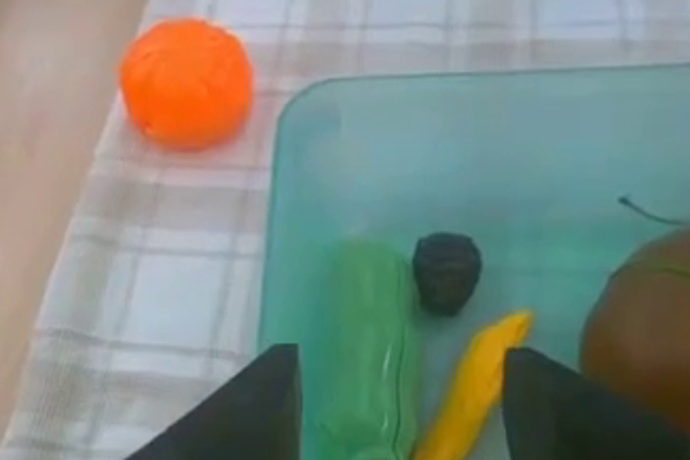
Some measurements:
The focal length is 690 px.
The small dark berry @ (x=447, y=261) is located 0.118 meters from the end effector's fingertips.
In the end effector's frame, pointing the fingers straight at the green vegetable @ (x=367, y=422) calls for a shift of 0.001 meters left and 0.050 meters down.
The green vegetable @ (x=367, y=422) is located 0.086 meters from the end effector's fingertips.
